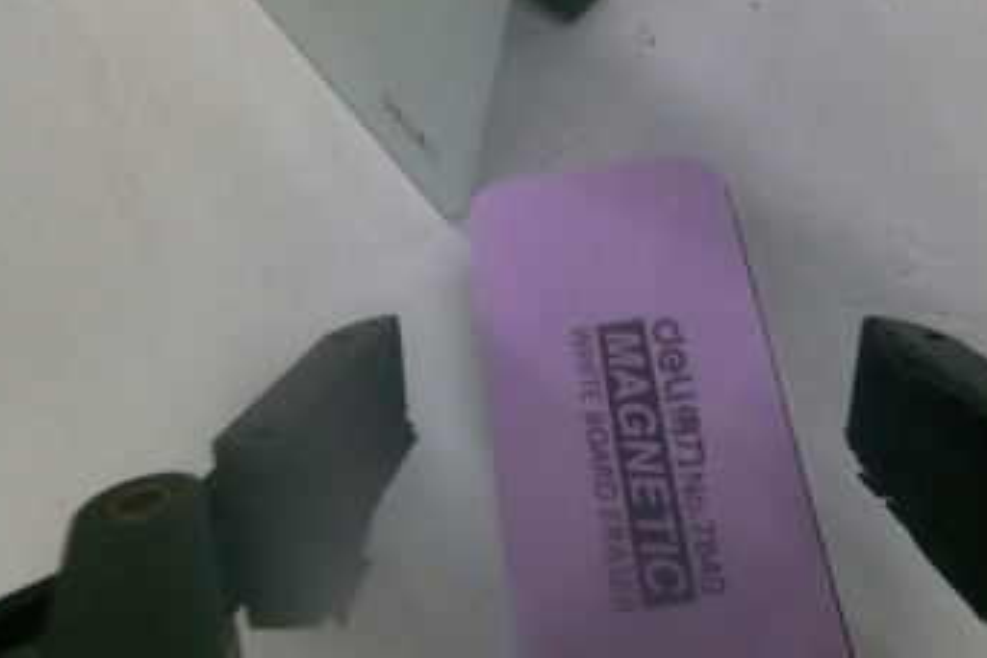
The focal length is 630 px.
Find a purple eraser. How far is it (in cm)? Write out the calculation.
Location: (665, 558)
Edges: (493, 437), (783, 404)
Span in pixels = √((783 - 493)² + (437 - 404)²) = 292 px
True span ≈ 4.9 cm
Depth = focal length × true span / span in pixels = 630 × 4.9 / 292 = 10.6 cm
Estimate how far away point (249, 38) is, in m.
0.169
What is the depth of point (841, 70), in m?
0.159
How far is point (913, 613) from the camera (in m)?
0.120
